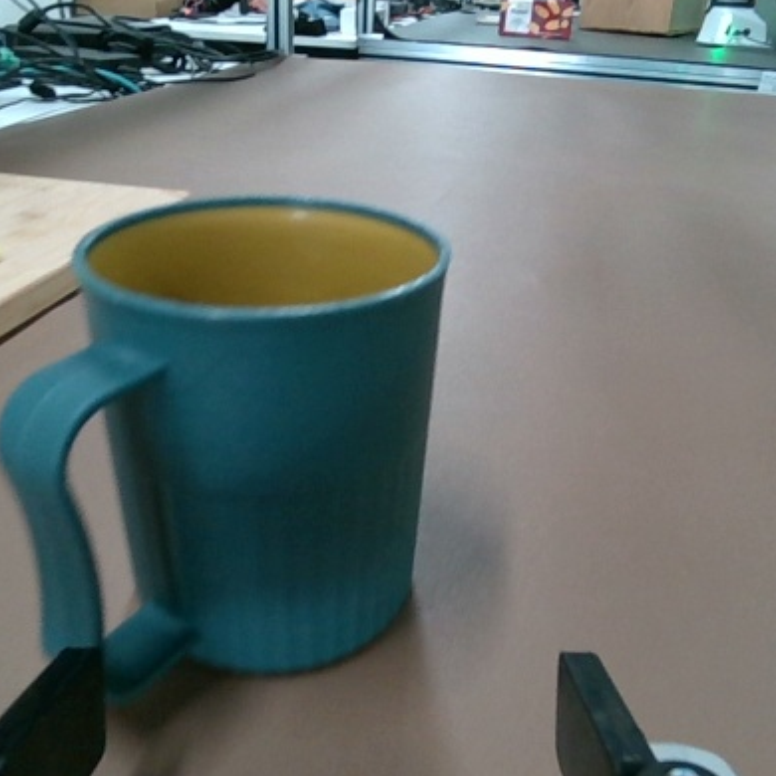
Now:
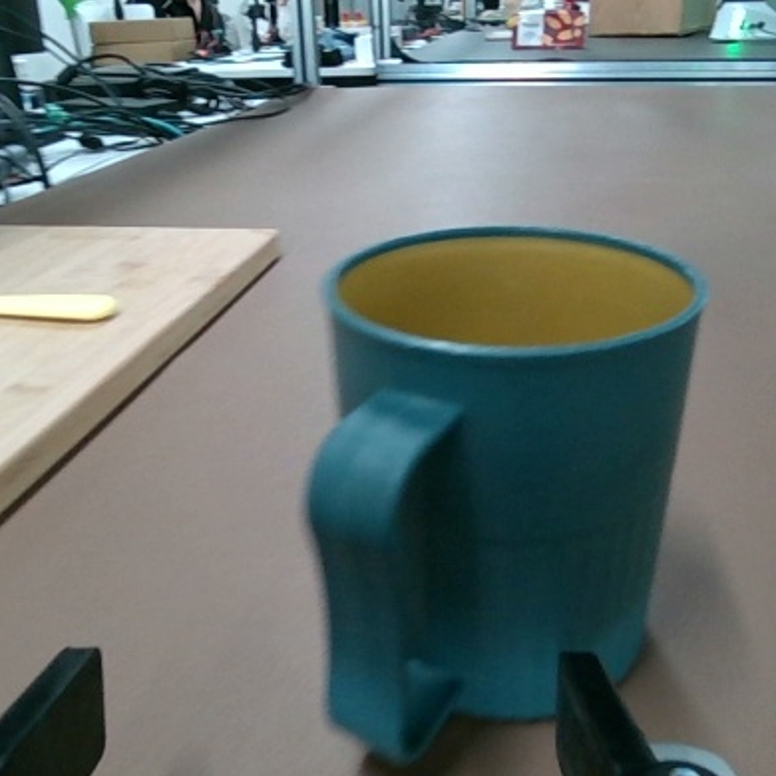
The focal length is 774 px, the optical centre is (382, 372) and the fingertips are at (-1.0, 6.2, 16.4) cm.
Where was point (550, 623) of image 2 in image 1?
[274, 581]
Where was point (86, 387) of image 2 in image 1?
out of view
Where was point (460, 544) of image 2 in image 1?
[178, 496]
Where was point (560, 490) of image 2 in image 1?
[268, 449]
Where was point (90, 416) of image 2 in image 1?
out of view
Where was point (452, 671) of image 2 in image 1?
[188, 620]
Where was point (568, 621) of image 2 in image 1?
[291, 581]
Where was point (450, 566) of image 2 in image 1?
[172, 517]
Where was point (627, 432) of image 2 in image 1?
[341, 397]
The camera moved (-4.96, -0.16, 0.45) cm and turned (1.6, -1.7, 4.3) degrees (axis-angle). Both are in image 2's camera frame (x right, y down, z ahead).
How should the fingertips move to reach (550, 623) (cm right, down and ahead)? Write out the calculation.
Match in image 1: (274, 581)
Lens distortion: small
Without the rotation = (274, 581) rotated by (-1.6, 1.7, -4.3) degrees = (313, 610)
Shift in x = 313 - 550 = -237 px
Pixels from centre = 313 - 382 = -69 px
Depth = (focal length * move right - pixels from centre * move ahead) / shift = (774 * (-4.96) - (-69) * 0.45) / (-237) = (-3839.04 - (-31.05)) / (-237) = -3807.99 / (-237) = 16.1 cm
Right of the camera = (x - centre x) * depth / focal length = (550 - 382) * 16.1 / 774 = 3.5 cm
Down from the camera = (y - centre y) * depth / focal length = (623 - 372) * 16.1 / 774 = 5.2 cm
From the fingertips = (right, down, depth) - fingertips = (3.5, 5.2, 16.1) - (-1.0, 6.2, 16.4) = (4.5, -1.0, -0.3) cm
Would the fingertips close on that exact spot? maybe
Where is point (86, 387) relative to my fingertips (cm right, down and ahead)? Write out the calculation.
Match in image 1: out of view, so can't triangulate
Depth ≈ 30.1 cm
Right of the camera = (x - centre x) * depth / focal length = (86 - 382) * 30.1 / 774 = -11.5 cm
Down from the camera = (y - centre y) * depth / focal length = (387 - 372) * 30.1 / 774 = 0.6 cm
From the fingertips = (right, down, depth) - fingertips = (-11.5, 0.6, 30.1) - (-1.0, 6.2, 16.4) = (-10.5, -5.6, 13.7) cm
Would the fingertips close on that exact spot? no
